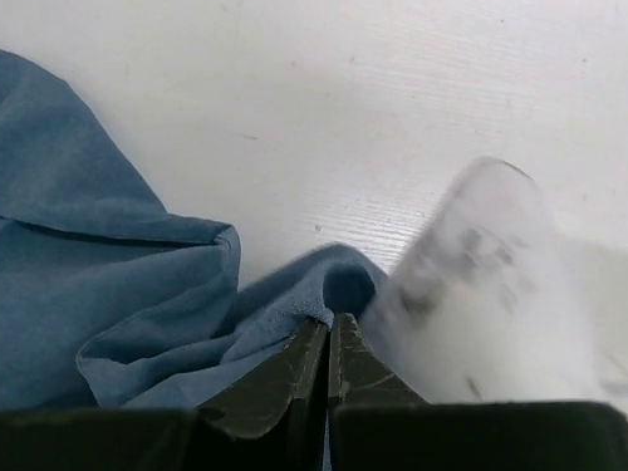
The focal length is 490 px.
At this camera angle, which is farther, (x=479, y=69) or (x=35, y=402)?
(x=479, y=69)

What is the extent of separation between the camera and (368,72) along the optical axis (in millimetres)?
379

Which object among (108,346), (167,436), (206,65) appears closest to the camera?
(167,436)

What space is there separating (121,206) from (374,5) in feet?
0.793

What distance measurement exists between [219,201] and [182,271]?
0.231 feet

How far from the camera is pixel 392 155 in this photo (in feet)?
1.222

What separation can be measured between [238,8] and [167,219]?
0.171m

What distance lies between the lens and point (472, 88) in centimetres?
38.5

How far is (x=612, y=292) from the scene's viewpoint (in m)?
0.374

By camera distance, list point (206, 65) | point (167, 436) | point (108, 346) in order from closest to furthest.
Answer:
1. point (167, 436)
2. point (108, 346)
3. point (206, 65)

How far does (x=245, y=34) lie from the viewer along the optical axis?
1.228ft

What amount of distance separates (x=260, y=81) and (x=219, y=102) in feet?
0.112

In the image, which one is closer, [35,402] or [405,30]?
[35,402]

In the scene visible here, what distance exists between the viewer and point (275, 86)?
14.61 inches

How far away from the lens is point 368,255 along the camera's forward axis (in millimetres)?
360

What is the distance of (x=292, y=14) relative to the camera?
38.0cm

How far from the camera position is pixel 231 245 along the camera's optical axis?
320 mm

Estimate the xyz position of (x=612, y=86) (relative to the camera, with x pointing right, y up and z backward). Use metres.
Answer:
(0.247, 0.124, -0.397)

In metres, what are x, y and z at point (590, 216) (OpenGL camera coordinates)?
(0.222, 0.015, -0.380)

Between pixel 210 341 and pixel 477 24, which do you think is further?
pixel 477 24

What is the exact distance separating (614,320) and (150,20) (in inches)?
16.55

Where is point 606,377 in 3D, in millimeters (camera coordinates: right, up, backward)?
(230, -111, -363)

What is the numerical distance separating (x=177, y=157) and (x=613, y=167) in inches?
13.44
